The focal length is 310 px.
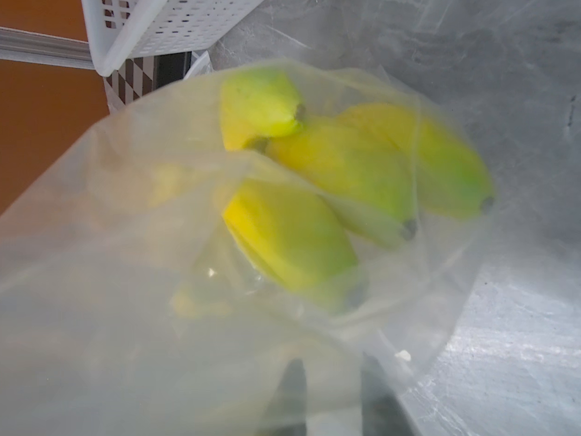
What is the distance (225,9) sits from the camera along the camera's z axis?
267mm

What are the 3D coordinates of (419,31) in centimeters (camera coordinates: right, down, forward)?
(7.7, -10.4, 17.2)

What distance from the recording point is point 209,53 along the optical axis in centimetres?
37.0

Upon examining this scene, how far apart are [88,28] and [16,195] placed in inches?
19.88

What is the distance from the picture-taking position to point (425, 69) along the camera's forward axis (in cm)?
17.3

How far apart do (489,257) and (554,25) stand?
110 millimetres

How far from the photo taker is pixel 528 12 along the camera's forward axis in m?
0.129

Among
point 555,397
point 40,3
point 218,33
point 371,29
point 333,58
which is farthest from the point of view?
point 40,3

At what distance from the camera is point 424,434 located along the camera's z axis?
0.217 metres

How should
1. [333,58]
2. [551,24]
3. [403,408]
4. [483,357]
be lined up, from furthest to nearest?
[333,58]
[483,357]
[551,24]
[403,408]

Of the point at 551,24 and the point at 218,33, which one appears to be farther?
the point at 218,33

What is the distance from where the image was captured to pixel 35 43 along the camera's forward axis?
0.732m

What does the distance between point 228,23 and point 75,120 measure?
0.625 meters

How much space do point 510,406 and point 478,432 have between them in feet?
0.100

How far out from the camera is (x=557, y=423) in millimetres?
150

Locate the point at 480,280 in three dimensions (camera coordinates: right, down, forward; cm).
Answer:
(11.0, 3.3, 16.8)

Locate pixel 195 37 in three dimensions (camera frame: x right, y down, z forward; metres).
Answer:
(-0.091, -0.166, 0.314)

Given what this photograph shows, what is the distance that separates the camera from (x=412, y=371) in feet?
0.700

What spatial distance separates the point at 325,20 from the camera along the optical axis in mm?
227

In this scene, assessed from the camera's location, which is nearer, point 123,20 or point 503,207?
point 503,207

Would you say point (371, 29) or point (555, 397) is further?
point (371, 29)

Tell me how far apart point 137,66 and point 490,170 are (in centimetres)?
46.1

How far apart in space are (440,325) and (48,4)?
2.789 ft
